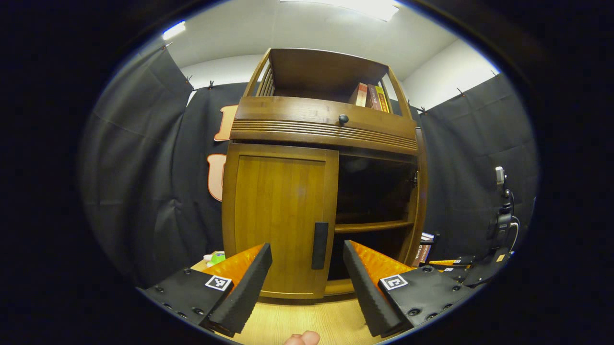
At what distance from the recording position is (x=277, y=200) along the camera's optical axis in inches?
13.68

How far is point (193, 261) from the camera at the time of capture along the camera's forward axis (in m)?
0.693

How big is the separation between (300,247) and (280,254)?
5.5 centimetres

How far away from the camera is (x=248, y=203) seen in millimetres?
337

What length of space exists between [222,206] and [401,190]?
560 mm

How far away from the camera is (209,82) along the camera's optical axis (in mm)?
901

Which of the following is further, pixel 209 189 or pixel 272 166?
pixel 209 189

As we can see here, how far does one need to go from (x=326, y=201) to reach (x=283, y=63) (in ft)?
2.505

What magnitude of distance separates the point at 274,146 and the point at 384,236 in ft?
1.932

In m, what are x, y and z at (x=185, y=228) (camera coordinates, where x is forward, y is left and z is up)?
(0.726, 0.798, -0.406)

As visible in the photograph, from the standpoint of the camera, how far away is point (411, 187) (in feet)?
1.345

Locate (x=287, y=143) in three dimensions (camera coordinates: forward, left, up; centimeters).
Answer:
(36.5, 4.7, 8.6)

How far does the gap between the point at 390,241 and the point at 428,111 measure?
4.695 feet

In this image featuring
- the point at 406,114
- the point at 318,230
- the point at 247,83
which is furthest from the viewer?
the point at 247,83

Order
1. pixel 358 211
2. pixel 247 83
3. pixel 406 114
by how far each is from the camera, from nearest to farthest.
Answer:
pixel 406 114
pixel 358 211
pixel 247 83

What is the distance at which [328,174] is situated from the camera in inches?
14.44

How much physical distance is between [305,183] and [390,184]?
1.299ft

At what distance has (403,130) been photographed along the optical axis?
1.280 feet

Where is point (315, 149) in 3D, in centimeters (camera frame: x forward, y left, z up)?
(36.8, -2.2, 7.0)

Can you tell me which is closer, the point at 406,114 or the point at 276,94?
the point at 406,114

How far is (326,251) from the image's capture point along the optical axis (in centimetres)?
33.6

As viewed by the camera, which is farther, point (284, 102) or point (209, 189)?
point (209, 189)

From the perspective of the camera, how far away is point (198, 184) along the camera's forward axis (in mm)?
841
